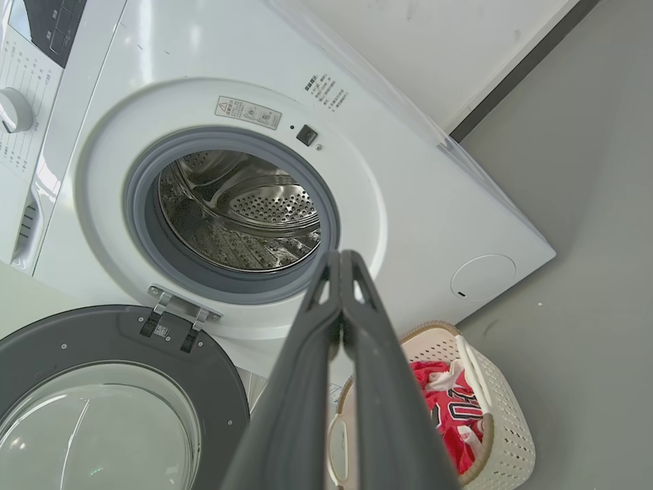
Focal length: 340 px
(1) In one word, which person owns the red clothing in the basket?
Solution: Unknown
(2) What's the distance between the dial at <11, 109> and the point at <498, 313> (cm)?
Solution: Around 81.9 centimetres
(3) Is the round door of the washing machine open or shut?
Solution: The washing machine's round door is open.
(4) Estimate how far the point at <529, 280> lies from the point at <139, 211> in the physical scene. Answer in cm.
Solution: Around 68.8 centimetres
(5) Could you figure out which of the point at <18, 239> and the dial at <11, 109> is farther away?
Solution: The point at <18, 239>
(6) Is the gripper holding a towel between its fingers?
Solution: No, there is no towel between the gripper's fingers.
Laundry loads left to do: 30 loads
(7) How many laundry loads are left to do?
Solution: 30 loads
